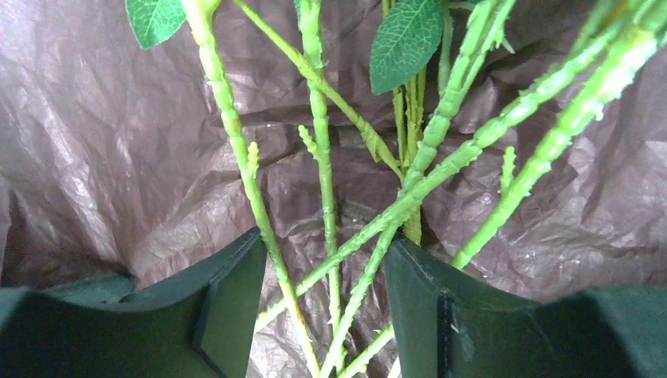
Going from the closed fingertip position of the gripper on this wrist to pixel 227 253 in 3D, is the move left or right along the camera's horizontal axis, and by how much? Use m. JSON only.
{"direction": "left", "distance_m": 0.029}

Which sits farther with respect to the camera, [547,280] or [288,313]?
[288,313]

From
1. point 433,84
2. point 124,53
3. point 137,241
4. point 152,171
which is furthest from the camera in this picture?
point 137,241

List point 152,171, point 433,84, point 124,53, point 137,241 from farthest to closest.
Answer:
point 137,241 > point 152,171 > point 124,53 > point 433,84

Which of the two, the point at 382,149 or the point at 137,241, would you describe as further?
the point at 137,241

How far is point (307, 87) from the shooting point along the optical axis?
127 mm

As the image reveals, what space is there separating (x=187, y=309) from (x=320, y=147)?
7.7cm

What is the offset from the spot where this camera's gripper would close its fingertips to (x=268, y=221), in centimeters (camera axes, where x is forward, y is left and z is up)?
(0.3, 2.4, 0.5)

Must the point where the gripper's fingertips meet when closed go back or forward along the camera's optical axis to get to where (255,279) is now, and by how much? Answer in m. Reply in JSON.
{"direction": "back", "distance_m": 0.025}

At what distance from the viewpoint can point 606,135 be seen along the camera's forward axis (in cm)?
10.7

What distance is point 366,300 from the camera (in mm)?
154

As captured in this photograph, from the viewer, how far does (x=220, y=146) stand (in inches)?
5.80

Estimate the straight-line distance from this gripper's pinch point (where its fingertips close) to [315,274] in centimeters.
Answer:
1.8

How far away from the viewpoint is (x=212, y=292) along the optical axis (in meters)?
0.081

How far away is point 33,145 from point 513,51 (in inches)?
8.39

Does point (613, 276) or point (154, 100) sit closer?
point (613, 276)

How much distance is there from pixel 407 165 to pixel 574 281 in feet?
0.253

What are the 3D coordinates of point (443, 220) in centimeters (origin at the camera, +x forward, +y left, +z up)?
(13.3, -4.5, -1.1)

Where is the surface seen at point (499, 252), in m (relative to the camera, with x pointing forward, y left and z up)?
(0.133, -0.066, -0.023)

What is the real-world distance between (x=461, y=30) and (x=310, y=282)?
0.114 metres

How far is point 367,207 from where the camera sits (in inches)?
5.43

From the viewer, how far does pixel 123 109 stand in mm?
153

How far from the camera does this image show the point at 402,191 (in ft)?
0.394

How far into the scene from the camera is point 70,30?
0.143 meters

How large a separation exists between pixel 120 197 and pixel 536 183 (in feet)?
0.629

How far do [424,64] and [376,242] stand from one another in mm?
70

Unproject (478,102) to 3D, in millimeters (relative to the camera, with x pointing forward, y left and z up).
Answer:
(111, -49, 30)
